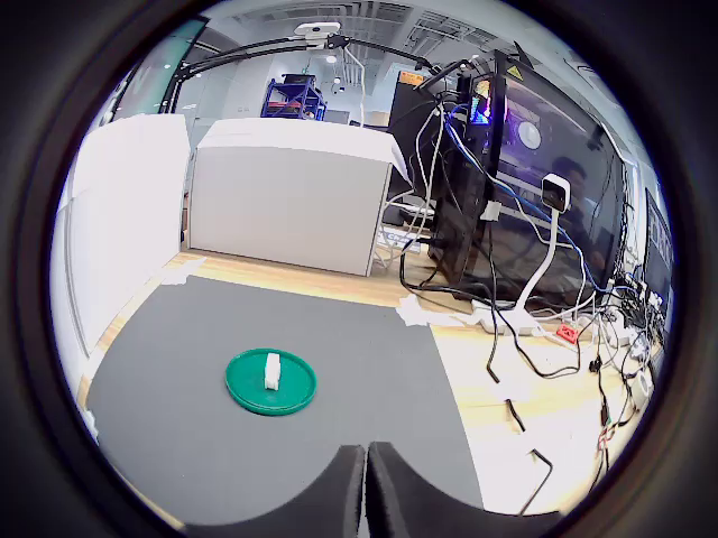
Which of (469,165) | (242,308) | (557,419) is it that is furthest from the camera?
(469,165)

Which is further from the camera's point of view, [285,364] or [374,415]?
[285,364]

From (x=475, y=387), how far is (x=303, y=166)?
374 millimetres

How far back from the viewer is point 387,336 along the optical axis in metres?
0.372

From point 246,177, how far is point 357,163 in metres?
0.174

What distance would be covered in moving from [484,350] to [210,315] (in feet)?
1.124

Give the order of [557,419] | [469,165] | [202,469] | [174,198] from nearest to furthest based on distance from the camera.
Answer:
1. [202,469]
2. [557,419]
3. [174,198]
4. [469,165]

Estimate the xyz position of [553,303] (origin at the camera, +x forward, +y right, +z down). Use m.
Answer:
(0.526, 0.391, 0.052)

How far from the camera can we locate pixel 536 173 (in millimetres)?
414

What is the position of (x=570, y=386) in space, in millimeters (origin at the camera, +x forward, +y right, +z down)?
(299, 285, 149)

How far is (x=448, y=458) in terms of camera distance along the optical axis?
208mm

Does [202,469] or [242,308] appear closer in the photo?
[202,469]

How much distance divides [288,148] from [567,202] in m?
0.432

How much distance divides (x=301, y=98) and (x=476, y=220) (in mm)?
3899

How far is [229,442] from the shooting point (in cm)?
18.7

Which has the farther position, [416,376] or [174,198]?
[174,198]

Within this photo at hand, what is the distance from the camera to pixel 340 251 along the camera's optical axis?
0.502 m

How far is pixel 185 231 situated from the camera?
53.4cm

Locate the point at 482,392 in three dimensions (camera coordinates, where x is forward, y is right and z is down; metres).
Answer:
(0.293, 0.128, 0.122)

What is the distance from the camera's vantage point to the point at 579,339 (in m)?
0.421

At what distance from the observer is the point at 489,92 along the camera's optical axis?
1.244 ft

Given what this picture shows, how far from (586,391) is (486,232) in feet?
1.042

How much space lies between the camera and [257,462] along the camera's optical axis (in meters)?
0.178
